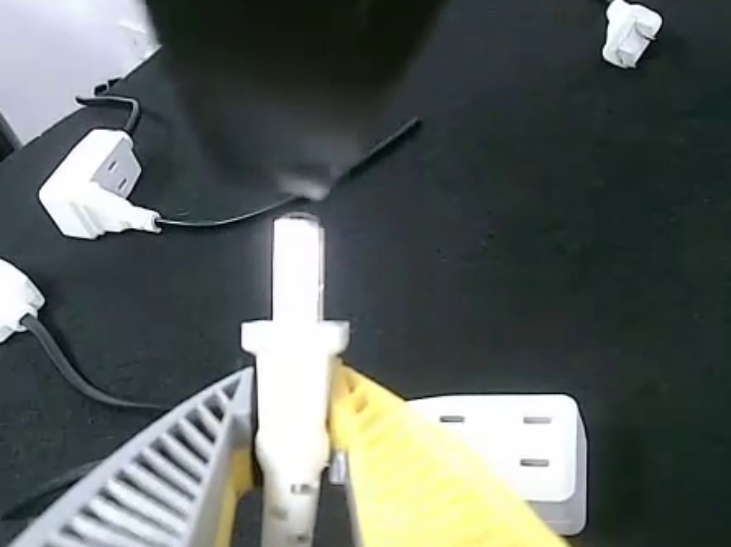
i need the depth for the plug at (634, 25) 29.2 cm
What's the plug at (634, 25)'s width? 1.7 cm
